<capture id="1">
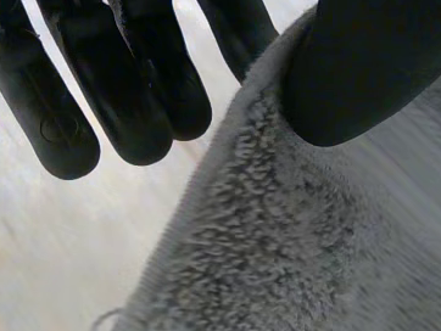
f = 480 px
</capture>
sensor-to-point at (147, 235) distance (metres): 0.629
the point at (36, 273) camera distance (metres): 0.607
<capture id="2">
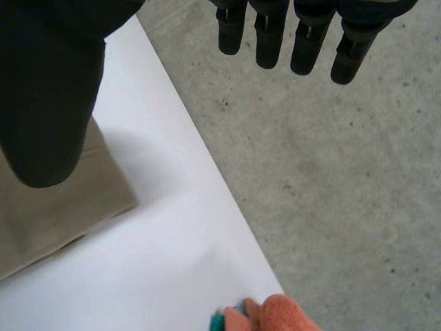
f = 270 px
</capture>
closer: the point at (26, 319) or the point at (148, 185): point at (26, 319)
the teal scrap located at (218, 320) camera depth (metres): 0.257
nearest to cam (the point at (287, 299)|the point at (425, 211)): point at (287, 299)
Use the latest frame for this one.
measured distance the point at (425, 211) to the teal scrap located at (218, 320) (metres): 0.441
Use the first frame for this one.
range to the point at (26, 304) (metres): 0.588
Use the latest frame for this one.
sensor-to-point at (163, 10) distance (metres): 0.540
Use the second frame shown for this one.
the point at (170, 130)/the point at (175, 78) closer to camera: point at (170, 130)
